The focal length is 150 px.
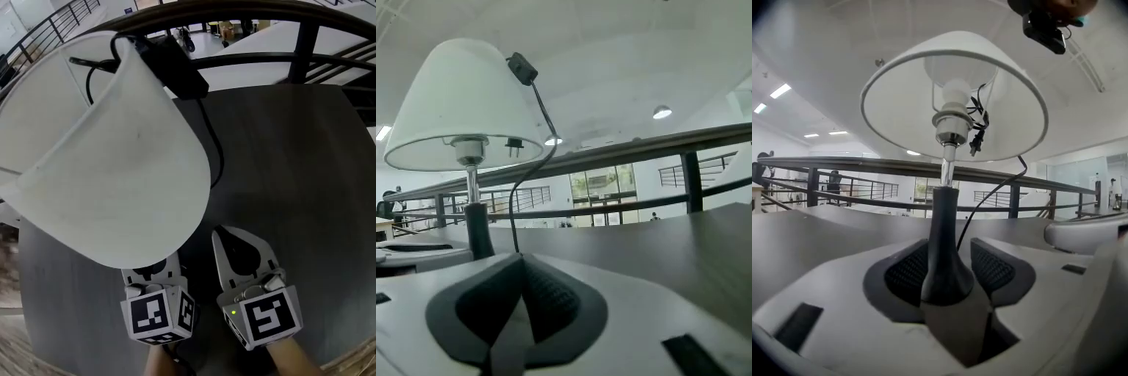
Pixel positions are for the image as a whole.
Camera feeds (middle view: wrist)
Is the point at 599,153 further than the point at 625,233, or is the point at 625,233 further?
the point at 599,153

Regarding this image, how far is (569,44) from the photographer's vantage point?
84.98 inches

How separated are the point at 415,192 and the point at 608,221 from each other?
16.703 ft

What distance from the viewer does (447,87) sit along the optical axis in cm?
9.5

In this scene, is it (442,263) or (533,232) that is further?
(533,232)

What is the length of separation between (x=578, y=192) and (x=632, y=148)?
5295 mm

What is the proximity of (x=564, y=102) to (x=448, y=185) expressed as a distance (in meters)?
3.855

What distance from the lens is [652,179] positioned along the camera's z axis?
5.073 metres

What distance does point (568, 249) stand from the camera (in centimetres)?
35.3

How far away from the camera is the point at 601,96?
3710 millimetres

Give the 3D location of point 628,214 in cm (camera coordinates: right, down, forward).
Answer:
(217.1, 89.1, 509.1)

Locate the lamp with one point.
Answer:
(465, 112)

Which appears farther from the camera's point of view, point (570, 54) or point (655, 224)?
point (570, 54)

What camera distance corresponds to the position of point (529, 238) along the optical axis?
44.9 centimetres

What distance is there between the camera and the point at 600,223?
522.7 cm

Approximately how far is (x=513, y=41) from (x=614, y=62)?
85.53 inches

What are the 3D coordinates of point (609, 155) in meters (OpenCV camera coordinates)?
(0.168, -0.116, 0.550)

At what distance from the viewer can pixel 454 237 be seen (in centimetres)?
46.0
